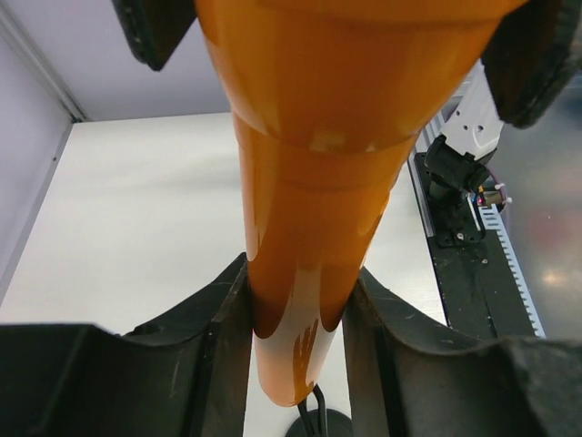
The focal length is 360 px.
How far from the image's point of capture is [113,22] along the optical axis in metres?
0.663

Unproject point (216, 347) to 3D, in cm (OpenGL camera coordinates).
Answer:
(-1.7, -2.8, -7.8)

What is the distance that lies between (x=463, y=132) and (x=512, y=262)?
235 mm

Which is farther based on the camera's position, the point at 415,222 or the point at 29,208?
the point at 29,208

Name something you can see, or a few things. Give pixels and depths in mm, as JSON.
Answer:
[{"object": "orange handle", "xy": [309, 181], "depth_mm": 67}]

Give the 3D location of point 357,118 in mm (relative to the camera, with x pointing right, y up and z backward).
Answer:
(9, 15, -54)

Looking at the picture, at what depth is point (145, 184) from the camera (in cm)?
68.6

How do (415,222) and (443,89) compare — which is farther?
(415,222)

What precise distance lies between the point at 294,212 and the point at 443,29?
43 mm

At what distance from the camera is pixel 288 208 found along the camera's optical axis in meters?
0.074

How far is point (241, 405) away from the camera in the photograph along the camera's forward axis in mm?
109

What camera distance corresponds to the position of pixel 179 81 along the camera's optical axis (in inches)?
30.45

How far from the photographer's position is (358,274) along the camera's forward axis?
11.3cm

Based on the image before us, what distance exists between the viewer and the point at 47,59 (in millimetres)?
717

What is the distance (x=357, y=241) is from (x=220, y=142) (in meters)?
0.686

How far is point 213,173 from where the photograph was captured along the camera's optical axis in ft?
2.261

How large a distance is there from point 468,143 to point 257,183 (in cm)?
47.0

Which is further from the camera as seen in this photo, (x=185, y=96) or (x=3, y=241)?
(x=185, y=96)
